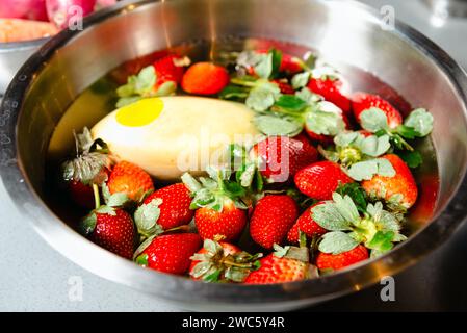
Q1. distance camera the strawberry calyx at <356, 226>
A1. The strawberry calyx at <356, 226> sits about 47.4 centimeters away.

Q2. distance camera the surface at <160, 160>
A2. The surface at <160, 160> sits about 52.5 centimeters away.

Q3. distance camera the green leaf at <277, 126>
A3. The green leaf at <277, 126> sits about 53.4 centimeters away.

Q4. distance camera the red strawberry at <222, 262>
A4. The red strawberry at <222, 262> sits about 45.7 centimeters away.

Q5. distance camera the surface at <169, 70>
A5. The surface at <169, 70> sits about 57.8 centimeters away.

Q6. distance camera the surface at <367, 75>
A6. The surface at <367, 75> sits about 58.6 centimeters away.

